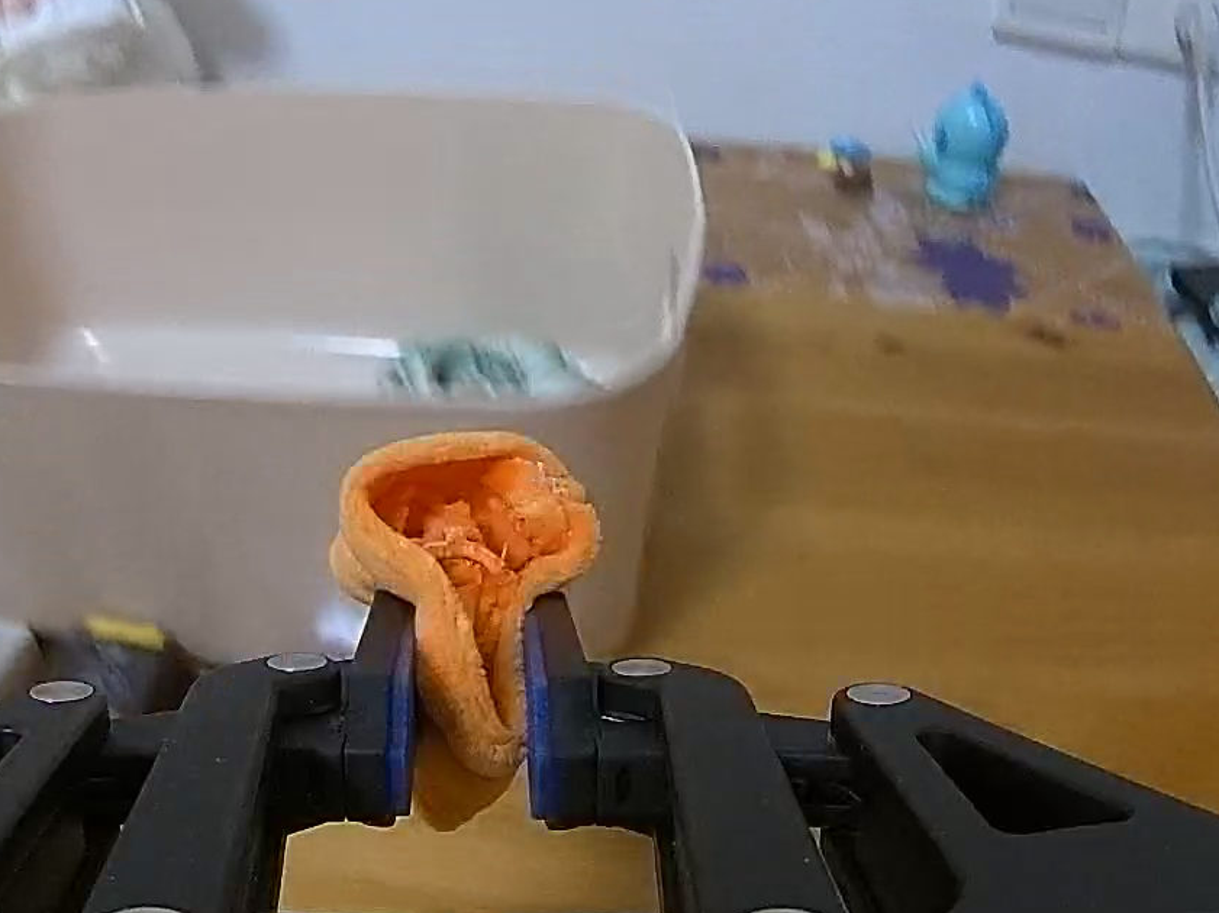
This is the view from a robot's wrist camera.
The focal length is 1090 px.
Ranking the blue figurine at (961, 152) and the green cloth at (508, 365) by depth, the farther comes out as the blue figurine.
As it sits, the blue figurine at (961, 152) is 6 cm tall.
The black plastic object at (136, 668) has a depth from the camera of 28 cm.
